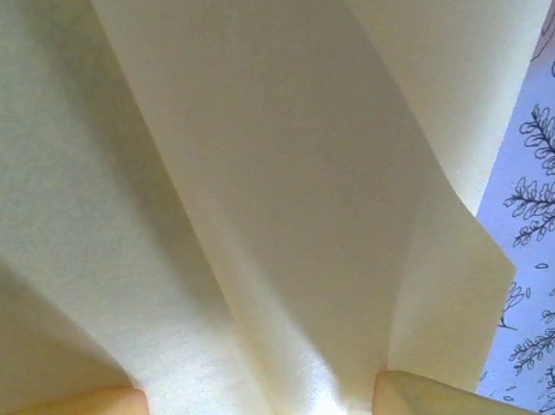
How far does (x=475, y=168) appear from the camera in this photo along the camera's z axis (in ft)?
0.321

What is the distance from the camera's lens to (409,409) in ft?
0.244

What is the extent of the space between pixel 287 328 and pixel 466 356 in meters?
0.050

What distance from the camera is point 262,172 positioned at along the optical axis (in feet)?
0.252

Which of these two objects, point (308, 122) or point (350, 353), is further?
point (350, 353)

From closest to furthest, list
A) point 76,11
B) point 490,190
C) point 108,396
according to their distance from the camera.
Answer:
point 76,11 < point 108,396 < point 490,190

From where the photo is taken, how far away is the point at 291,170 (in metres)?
0.079

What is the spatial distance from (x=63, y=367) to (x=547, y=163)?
10.8 cm

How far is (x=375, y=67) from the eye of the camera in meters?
0.079

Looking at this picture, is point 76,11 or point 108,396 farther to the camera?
point 108,396

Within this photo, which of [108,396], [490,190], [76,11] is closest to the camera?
[76,11]

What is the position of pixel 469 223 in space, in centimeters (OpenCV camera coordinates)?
(4.0, 0.3, 10.0)

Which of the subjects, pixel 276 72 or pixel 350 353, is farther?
pixel 350 353

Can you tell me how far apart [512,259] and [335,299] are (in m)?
0.053

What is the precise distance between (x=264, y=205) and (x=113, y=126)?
27 millimetres

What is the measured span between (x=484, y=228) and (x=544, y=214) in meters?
0.019

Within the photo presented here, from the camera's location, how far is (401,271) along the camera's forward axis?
9.5 centimetres

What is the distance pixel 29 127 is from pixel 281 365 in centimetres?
6.5

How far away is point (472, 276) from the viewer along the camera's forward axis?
10.5 centimetres

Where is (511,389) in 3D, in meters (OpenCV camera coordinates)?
(0.071, 0.055, 0.144)

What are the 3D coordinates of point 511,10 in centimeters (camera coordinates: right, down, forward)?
(4.1, -3.4, 8.6)

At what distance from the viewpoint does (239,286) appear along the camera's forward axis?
0.276ft

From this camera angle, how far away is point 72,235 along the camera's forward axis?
6.9 cm
